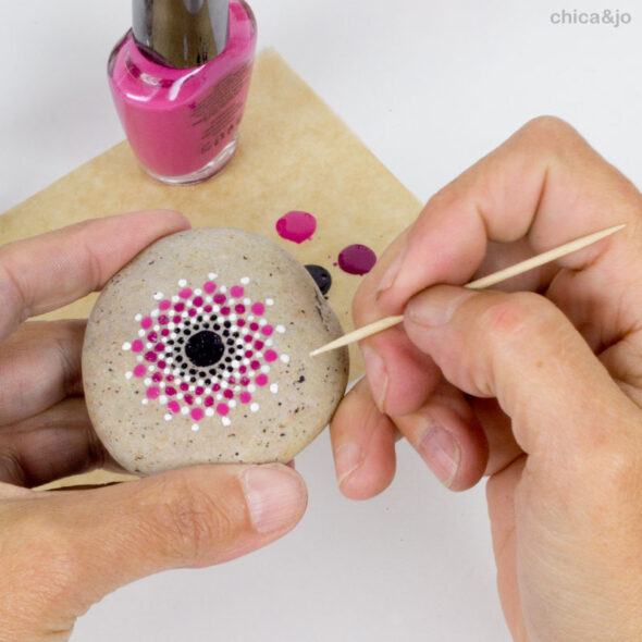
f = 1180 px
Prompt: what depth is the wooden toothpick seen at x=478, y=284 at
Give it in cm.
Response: 22.8

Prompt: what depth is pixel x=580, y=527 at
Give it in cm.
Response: 20.5

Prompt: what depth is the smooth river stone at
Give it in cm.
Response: 23.3

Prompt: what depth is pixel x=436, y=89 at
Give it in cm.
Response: 34.3

